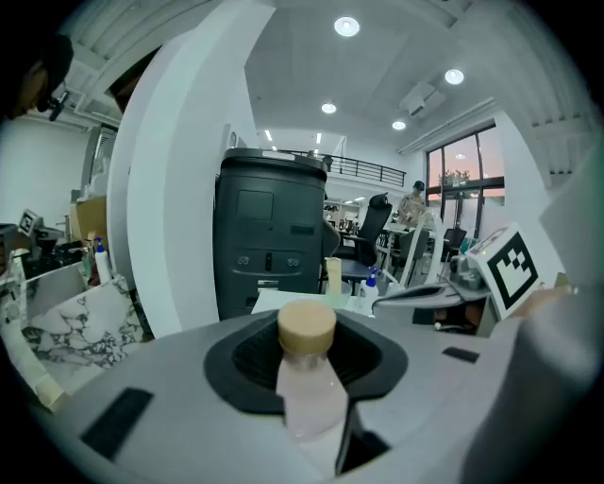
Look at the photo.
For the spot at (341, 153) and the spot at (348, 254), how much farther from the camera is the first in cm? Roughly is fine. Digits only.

410

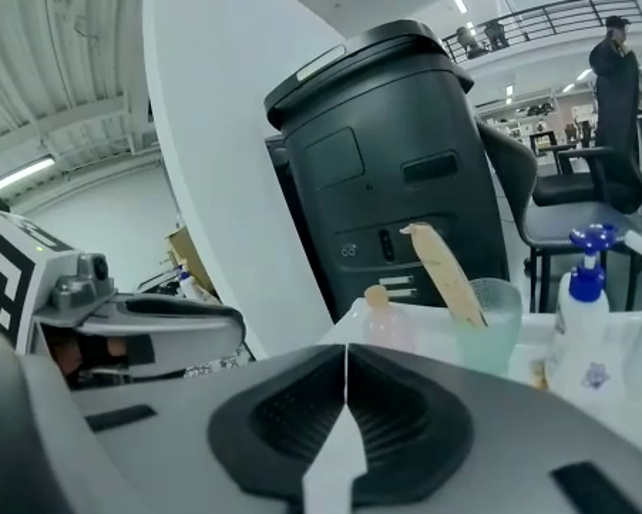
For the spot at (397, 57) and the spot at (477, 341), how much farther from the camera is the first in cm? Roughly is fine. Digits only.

15

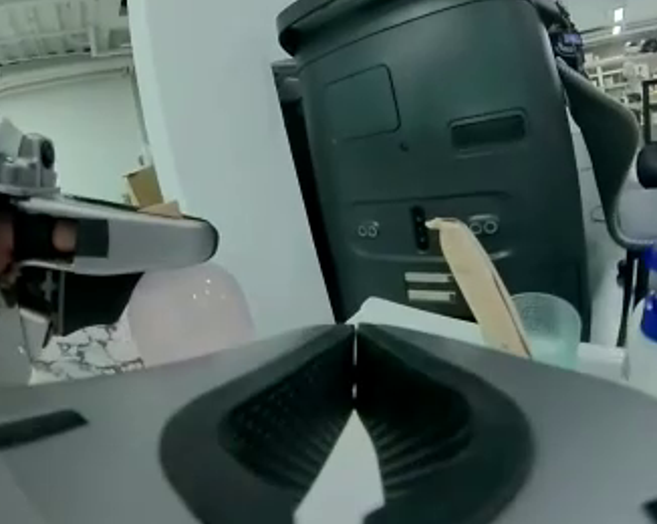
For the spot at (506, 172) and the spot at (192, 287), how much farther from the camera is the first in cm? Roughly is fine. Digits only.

23

